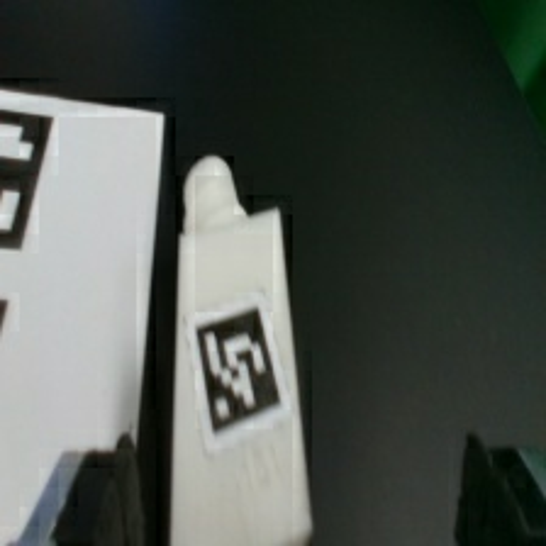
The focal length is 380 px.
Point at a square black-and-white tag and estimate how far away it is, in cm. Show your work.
Position in the image: (242, 388)
Opposite edges: (197, 378), (279, 363)
Span in the image = √((279 − 197)² + (378 − 363)²) = 83 px
Actual span ≈ 2.3 cm
Distance from the camera = focal length × actual span ÷ span in the image = 380 × 2.3 ÷ 83 = 10.5 cm
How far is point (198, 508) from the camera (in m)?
0.094
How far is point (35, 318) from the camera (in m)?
0.143
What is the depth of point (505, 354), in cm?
17.9
